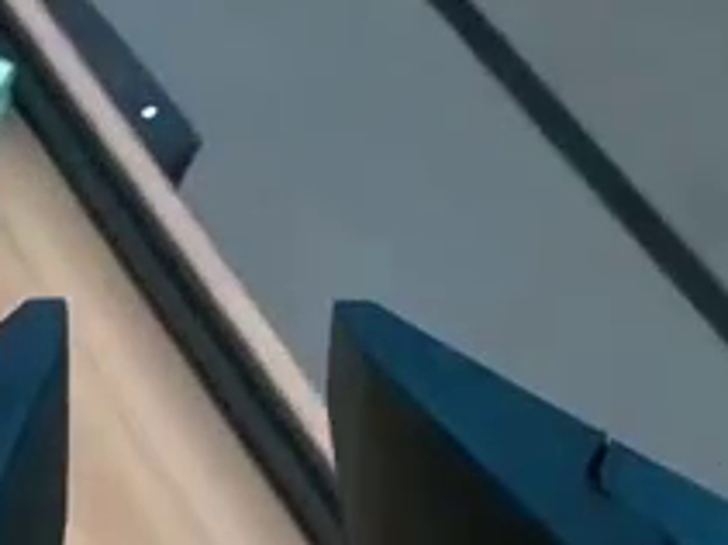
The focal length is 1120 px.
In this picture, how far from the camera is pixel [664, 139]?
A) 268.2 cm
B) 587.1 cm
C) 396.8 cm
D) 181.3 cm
D)
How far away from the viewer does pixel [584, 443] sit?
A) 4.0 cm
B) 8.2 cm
B)
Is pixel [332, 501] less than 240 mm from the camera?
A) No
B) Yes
A)
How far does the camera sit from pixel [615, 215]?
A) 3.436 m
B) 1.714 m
B)
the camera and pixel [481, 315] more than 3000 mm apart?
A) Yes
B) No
B)
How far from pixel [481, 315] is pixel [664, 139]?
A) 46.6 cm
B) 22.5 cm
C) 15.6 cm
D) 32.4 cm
A)
